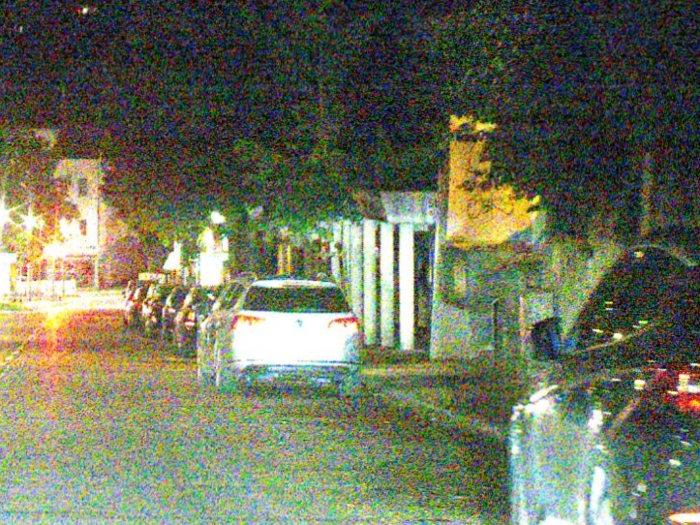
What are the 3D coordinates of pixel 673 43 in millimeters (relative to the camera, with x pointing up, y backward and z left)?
(1893, -29155, -2805)

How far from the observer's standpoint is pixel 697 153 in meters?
32.9

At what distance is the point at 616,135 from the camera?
121 ft

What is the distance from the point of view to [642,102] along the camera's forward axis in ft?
117

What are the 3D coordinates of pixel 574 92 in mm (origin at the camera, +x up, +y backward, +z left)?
(1886, -37304, -2504)

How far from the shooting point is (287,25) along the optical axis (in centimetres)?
6401

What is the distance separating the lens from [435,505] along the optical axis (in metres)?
20.9

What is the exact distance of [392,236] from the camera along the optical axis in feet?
233

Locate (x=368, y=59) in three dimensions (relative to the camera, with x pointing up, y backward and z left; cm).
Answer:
(387, -6389, -35)

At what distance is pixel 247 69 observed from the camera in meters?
70.6

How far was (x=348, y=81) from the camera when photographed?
70619 millimetres

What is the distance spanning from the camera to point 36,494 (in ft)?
69.1
